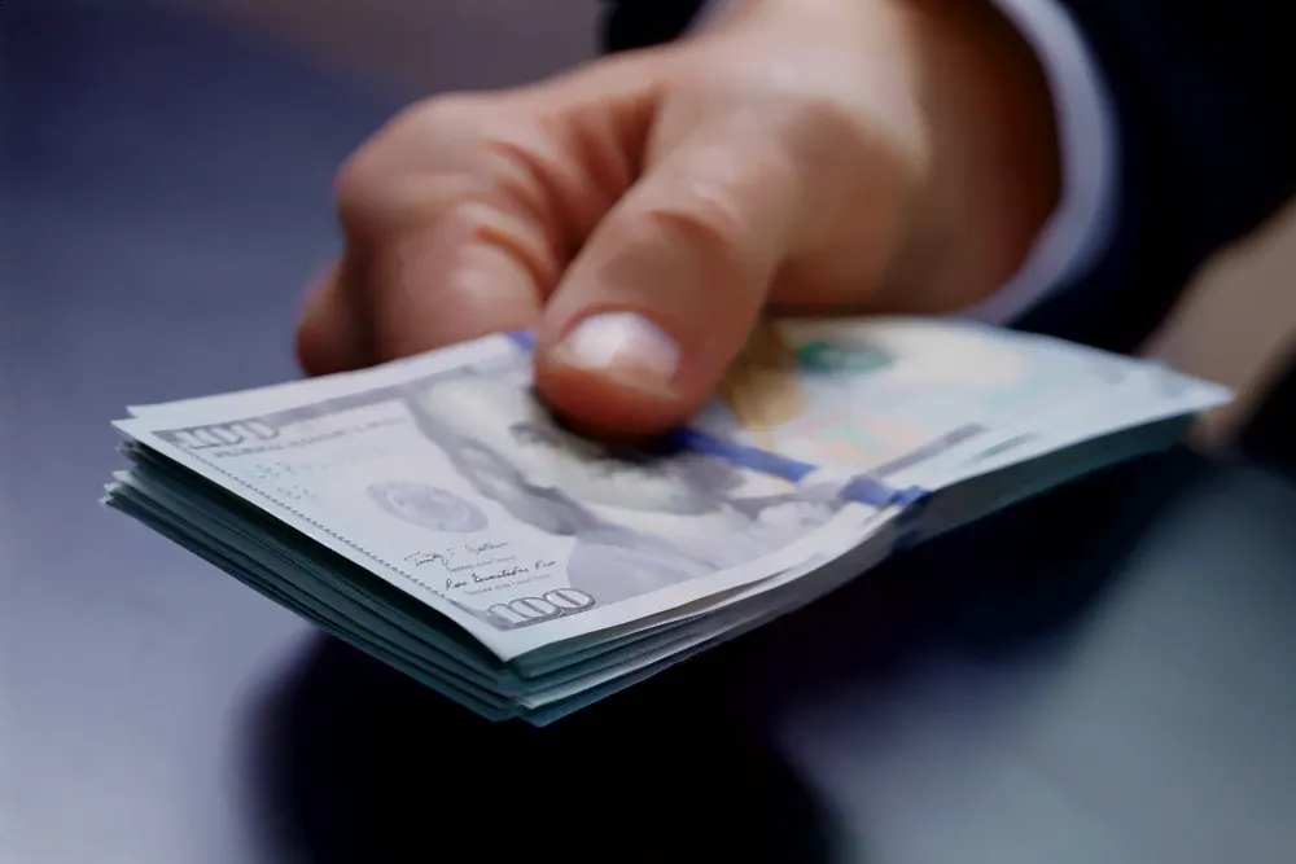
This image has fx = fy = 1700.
3D dist the blue security ribbon at (778, 463) to the spot at pixel (660, 310): 1 inch
3D dist the spot at pixel (821, 627) to the spot at pixel (92, 573): 3 inches
the bundle of cash at (601, 521) distance from lens: 8 inches
far object the blue security ribbon at (778, 463) vs the spot at pixel (92, 573): the blue security ribbon at (778, 463)
the spot at pixel (450, 302) distance from lens: 10 inches
lens-to-spot at pixel (821, 627) distance: 8 inches
the spot at pixel (660, 310) observed depth: 9 inches
